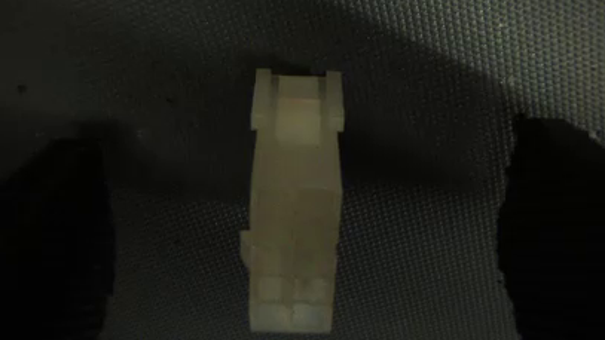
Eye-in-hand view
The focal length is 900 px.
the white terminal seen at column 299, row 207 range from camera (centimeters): 10
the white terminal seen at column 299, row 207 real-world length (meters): 0.03
